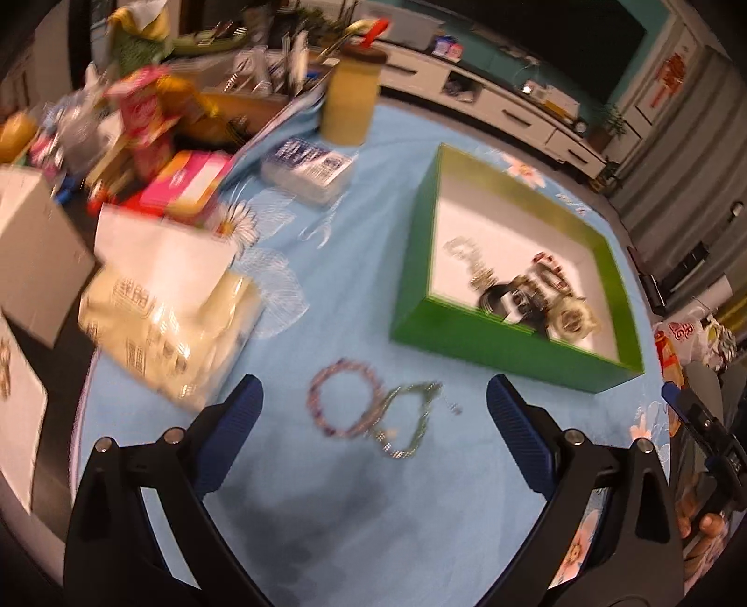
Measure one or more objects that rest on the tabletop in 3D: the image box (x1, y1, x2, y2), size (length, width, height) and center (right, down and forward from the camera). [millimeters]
1. green box: [391, 144, 644, 393], [321, 217, 67], [186, -25, 266] mm

